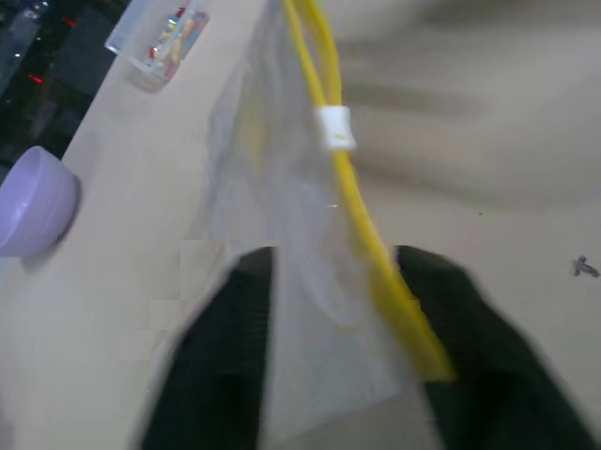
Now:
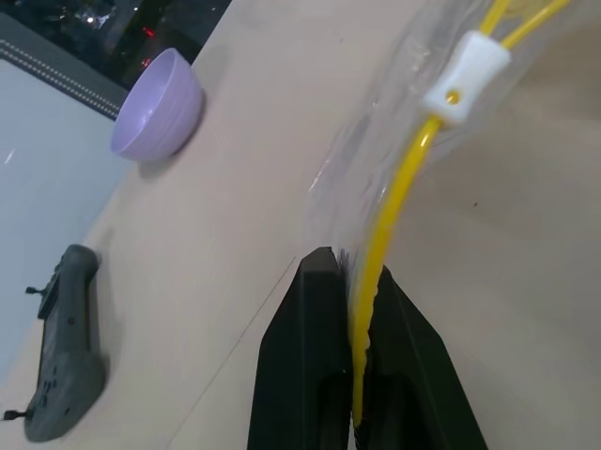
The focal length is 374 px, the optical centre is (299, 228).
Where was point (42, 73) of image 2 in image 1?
out of view
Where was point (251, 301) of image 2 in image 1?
[127, 382]
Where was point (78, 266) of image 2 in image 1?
out of view
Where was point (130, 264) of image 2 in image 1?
[18, 359]
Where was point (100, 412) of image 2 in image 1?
out of view
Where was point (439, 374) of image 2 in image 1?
on the gripper
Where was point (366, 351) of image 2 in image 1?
on the gripper
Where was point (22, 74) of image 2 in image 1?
out of view
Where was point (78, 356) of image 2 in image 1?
out of view
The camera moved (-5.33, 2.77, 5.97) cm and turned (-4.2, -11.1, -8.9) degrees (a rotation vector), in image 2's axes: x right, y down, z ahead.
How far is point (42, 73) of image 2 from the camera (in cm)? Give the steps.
Same point in image 1: out of view, so can't triangulate
Depth by eye ≈ 59.6 cm
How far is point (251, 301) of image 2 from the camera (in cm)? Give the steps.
Same point in image 1: (127, 382)
Lens distortion: small
With the camera's turn undone = (127, 382) rotated by (4.2, 11.1, 8.9) degrees = (194, 321)
Disparity in x = 194 - 251 = -57 px
Pixels from centre = 194 - 299 = -105 px
Depth = (focal length * move right - pixels from centre * move ahead) / disparity = (374 * (-5.33) - (-105) * 5.97) / (-57) = (-1993.42 - (-626.85)) / (-57) = -1366.57 / (-57) = 24.0 cm
